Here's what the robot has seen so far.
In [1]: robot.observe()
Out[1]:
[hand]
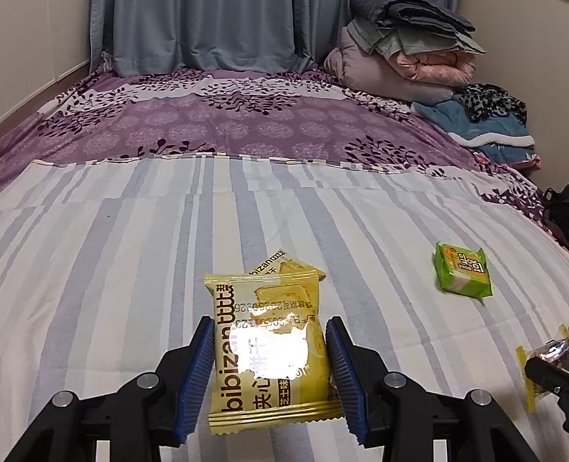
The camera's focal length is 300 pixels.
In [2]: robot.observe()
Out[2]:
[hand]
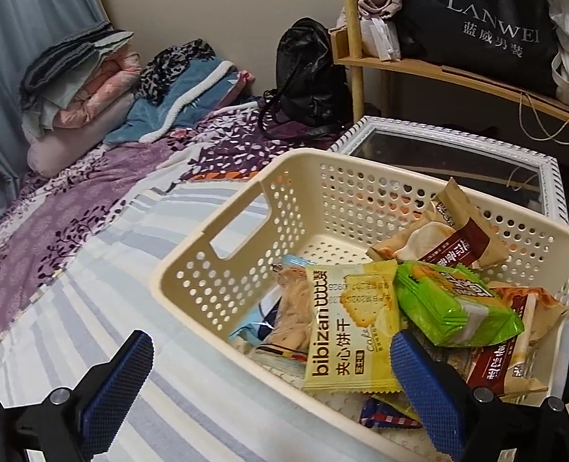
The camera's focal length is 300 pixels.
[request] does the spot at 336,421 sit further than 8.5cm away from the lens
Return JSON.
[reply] {"answer": true}
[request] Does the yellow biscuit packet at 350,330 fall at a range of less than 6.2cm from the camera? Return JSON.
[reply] {"answer": false}
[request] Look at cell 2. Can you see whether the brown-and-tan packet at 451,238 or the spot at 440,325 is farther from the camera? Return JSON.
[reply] {"answer": "brown-and-tan packet at 451,238"}
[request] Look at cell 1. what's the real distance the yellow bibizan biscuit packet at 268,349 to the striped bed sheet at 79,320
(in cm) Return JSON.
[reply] {"answer_cm": 20.9}
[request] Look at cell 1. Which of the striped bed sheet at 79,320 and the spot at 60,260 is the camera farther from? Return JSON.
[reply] {"answer": "spot at 60,260"}
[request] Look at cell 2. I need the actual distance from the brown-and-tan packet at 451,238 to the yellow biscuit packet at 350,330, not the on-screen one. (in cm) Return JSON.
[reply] {"answer_cm": 11.5}
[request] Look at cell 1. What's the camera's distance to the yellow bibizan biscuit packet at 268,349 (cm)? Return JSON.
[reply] {"answer_cm": 10.8}
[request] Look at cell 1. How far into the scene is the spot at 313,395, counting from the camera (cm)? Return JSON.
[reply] {"answer_cm": 9.8}
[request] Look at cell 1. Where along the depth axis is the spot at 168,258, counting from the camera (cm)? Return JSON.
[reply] {"answer_cm": 29.3}
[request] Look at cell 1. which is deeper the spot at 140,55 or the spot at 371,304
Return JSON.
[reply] {"answer": "spot at 140,55"}
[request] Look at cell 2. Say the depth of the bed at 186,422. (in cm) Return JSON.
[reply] {"answer_cm": 20.5}
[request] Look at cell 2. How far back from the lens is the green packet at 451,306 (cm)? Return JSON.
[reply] {"answer_cm": 12.2}
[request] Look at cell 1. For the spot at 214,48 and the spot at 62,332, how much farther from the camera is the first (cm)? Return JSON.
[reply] {"answer_cm": 97.4}
